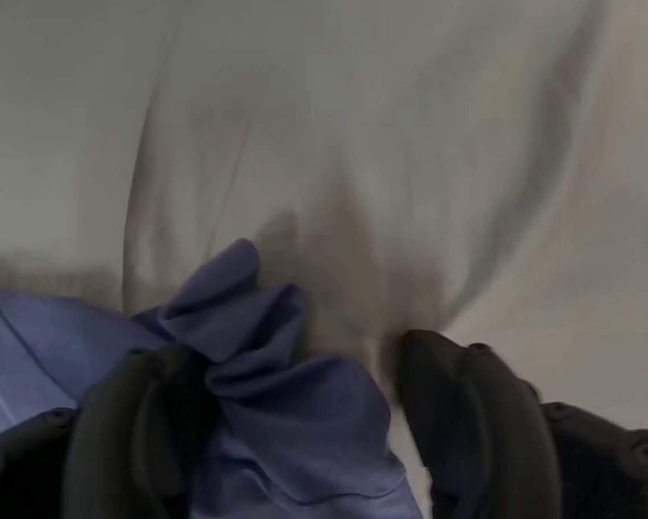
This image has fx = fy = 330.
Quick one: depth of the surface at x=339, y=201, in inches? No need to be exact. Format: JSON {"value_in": 5}
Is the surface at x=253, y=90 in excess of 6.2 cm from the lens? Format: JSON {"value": true}
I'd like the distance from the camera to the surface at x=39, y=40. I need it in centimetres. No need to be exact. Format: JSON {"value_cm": 15}
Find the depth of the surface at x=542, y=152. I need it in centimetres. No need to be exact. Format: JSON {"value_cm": 11}
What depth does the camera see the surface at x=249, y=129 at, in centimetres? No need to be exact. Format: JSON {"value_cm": 12}
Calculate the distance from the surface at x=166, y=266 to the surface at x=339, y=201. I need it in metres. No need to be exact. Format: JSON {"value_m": 0.07}
